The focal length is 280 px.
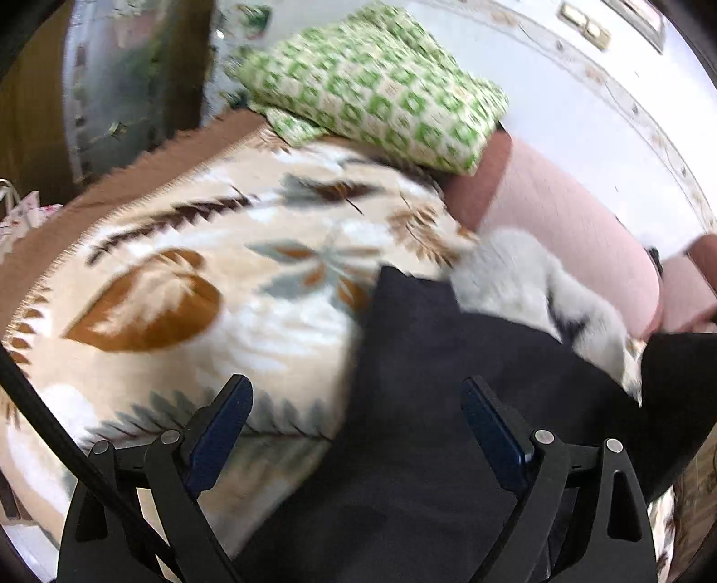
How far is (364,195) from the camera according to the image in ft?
1.36

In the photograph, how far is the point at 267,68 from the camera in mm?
398

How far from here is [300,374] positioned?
0.20 meters

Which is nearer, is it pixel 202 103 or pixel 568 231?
pixel 568 231

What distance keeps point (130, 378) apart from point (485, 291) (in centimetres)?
33.9

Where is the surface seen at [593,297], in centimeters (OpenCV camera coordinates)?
(36.5, 0.5, 31.9)

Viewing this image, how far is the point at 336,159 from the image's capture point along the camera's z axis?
0.46 meters

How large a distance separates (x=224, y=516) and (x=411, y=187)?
0.52m

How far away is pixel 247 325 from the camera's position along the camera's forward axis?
216 mm

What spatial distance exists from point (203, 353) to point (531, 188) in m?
0.60

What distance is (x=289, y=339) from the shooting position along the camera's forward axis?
22.1cm

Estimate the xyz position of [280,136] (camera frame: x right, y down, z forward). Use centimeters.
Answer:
(-15.0, -30.3, 47.0)

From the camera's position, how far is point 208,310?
207 mm

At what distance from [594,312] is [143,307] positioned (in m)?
0.55

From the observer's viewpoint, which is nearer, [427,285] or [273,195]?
[427,285]

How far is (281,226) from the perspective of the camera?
1.056 ft

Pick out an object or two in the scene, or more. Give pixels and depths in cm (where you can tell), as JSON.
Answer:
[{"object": "long pink bolster", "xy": [563, 216], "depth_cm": 45.8}, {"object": "black coat", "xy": [449, 384]}, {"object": "white wall", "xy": [585, 89]}, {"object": "green checked pillow", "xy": [381, 84], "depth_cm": 37.3}, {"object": "leaf-print blanket", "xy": [200, 279], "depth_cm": 21.5}]

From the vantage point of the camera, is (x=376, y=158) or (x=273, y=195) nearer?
(x=273, y=195)
